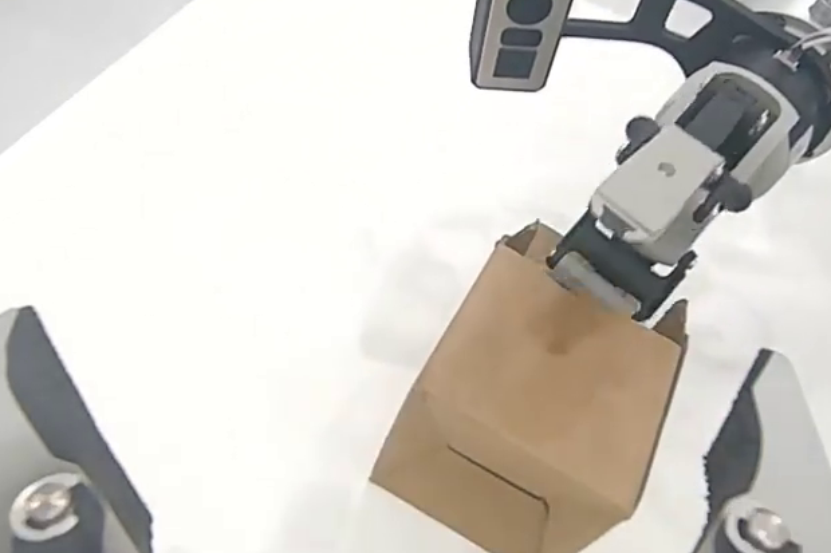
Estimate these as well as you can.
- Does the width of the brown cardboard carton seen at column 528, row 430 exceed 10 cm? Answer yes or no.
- No
